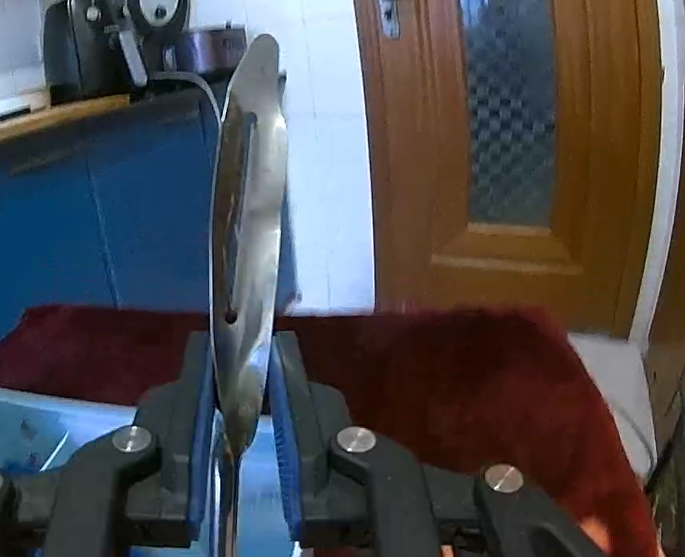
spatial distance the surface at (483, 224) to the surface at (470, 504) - 4.6 ft.
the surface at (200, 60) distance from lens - 4.0 ft.
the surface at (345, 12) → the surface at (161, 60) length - 1.8 ft.
